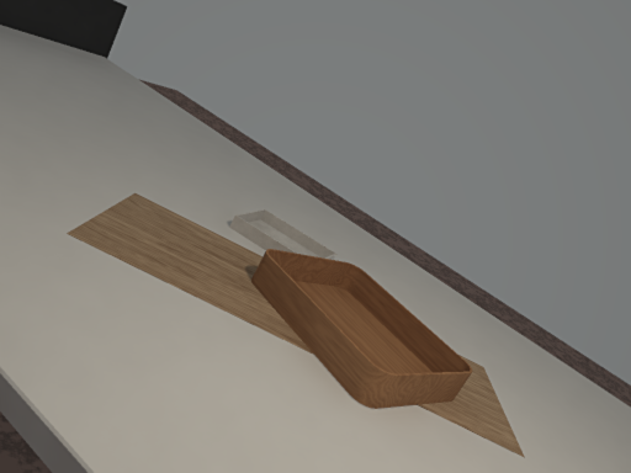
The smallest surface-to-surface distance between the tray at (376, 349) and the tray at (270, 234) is 2.0 centimetres.
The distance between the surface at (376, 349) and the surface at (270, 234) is 31.9 centimetres.
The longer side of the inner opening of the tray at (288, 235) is 15.1 centimetres.
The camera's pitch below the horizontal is 16°.
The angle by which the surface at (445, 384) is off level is 90°.
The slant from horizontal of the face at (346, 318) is 0°.
